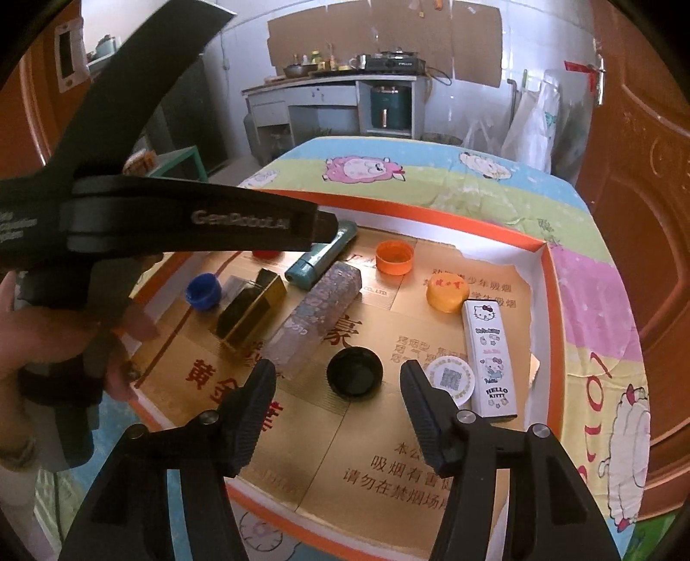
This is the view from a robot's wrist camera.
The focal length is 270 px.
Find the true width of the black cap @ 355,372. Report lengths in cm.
3.0 centimetres
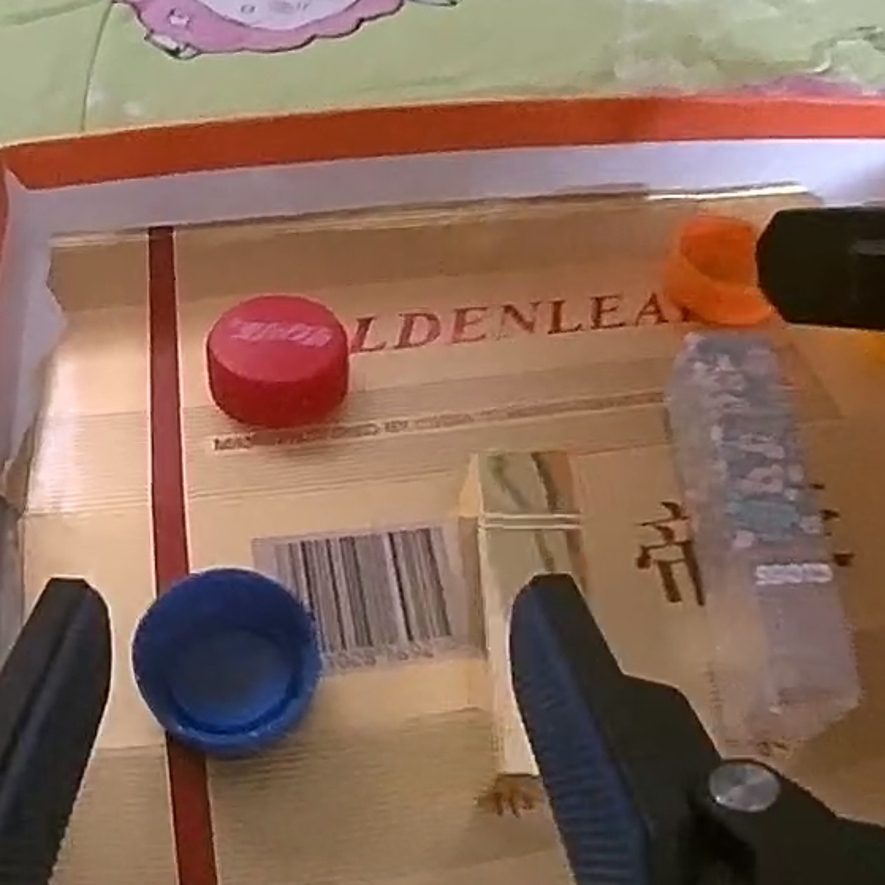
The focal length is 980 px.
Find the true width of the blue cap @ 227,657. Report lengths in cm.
3.1 centimetres
